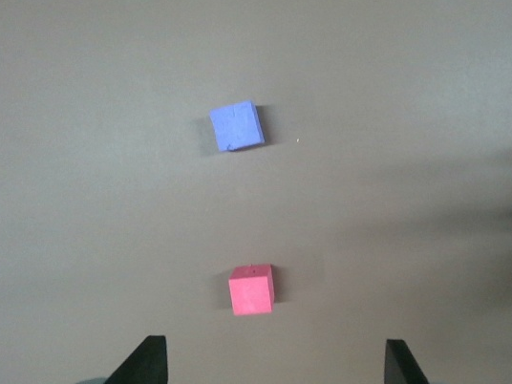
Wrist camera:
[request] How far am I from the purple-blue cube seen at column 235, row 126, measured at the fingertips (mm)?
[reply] 412 mm
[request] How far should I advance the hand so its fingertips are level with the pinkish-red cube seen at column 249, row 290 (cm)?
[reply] 39.7 cm
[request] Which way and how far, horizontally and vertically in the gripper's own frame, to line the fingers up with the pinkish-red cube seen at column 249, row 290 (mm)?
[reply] left 67 mm, down 81 mm
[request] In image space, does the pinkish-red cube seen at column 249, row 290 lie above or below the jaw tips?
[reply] above
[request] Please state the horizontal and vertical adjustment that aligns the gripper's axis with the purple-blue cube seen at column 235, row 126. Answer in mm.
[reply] left 81 mm, up 162 mm
